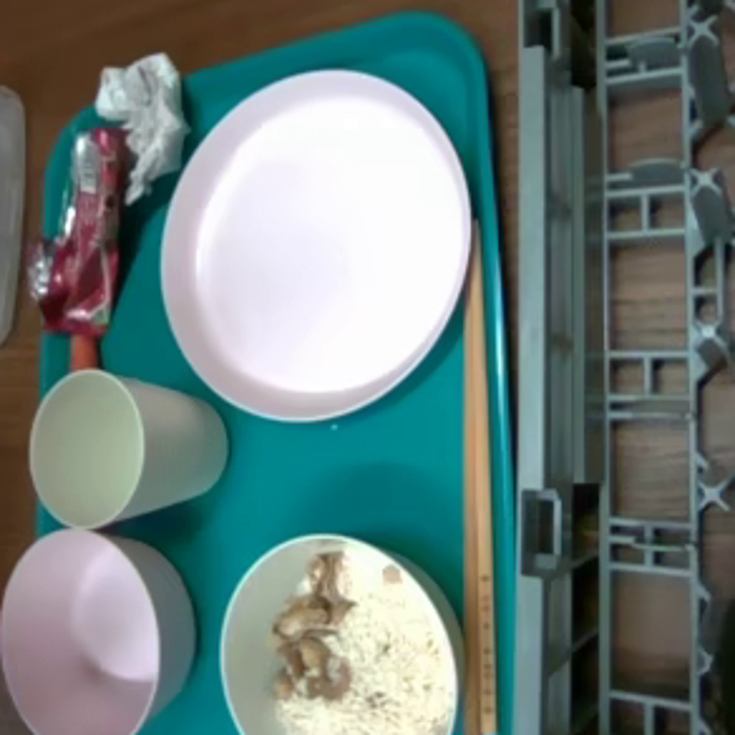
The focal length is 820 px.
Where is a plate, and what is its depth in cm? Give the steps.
Position in the image: (318, 230)
Edge pixels: (315, 74), (315, 419)
Size in the image = 419 − 74 = 345 px
Physical size ≈ 18.5 cm
Distance from the camera = focal length × physical size ÷ size in the image = 820 × 18.5 ÷ 345 = 44.0 cm
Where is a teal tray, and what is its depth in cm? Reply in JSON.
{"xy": [356, 476], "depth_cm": 42.7}
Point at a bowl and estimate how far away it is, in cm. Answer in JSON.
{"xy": [99, 628], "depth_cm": 49.5}
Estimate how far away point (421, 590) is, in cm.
35.3
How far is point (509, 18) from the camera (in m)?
0.416
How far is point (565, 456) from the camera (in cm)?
30.8
